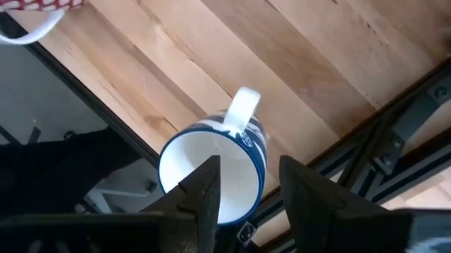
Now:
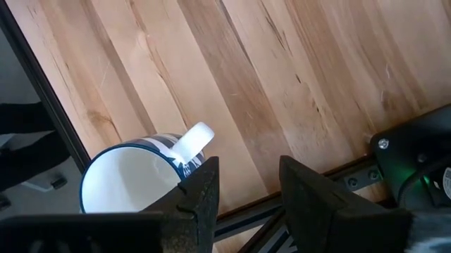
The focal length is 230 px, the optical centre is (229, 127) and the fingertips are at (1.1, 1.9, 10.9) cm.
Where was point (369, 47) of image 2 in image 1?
out of view
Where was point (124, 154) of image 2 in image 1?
[185, 142]
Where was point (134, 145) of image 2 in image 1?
[190, 130]
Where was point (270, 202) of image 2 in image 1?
[343, 146]
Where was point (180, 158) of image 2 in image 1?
[235, 129]
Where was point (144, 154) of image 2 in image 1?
[203, 136]
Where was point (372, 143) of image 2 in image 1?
out of view
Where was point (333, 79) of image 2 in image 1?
out of view
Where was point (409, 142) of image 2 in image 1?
out of view
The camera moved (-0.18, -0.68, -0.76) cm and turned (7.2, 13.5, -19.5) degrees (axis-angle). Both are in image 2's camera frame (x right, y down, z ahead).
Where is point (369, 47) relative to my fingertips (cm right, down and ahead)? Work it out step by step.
In image 1: out of view, so can't triangulate
Depth by eye ≈ 23.2 cm
Right of the camera ≈ 14.3 cm
Down from the camera ≈ -8.3 cm
Offset = (right, down, depth) − fingertips = (14.3, -8.3, 23.2) − (1.1, 1.9, 10.9) = (13.2, -10.2, 12.3) cm
Would the fingertips close on that exact spot? no
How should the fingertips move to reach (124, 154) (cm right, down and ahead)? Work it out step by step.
In image 1: (185, 142)
Lens distortion: small
With the camera's turn undone = (185, 142) rotated by (-7.2, -13.5, 19.5) degrees = (117, 146)
Shift in y = 146 − 154 = -8 px, too small to triangulate
Depth by eye ≈ 18.2 cm
Right of the camera = (x − centre x) × depth ÷ focal length = (124 − 229) × 18.2 ÷ 230 = -8.3 cm
Down from the camera = (y − centre y) × depth ÷ focal length = (154 − 127) × 18.2 ÷ 230 = 2.1 cm
Offset = (right, down, depth) − fingertips = (-8.3, 2.1, 18.2) − (1.1, 1.9, 10.9) = (-9.4, 0.2, 7.3) cm
Would the fingertips close on that exact spot? no
